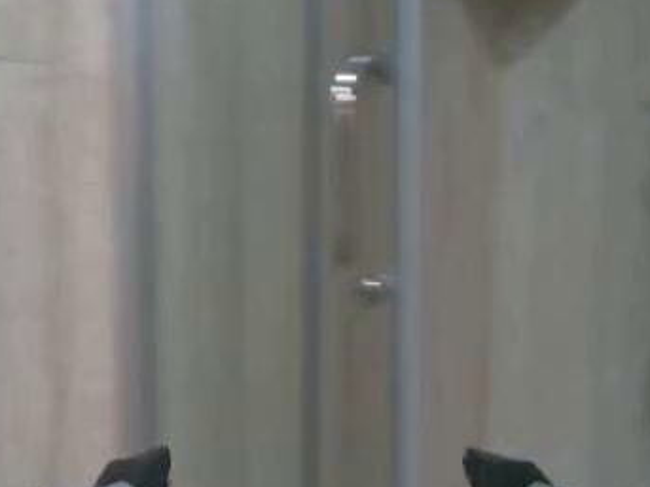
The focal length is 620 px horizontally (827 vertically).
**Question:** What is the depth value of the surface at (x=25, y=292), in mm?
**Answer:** 760

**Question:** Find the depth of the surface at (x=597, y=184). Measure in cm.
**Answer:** 119.7

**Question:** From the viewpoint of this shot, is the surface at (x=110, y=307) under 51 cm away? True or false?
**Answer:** False.

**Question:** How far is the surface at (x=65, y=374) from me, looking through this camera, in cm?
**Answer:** 79.4

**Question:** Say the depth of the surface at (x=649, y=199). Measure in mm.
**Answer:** 1127

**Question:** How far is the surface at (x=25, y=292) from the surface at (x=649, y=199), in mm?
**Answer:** 1024

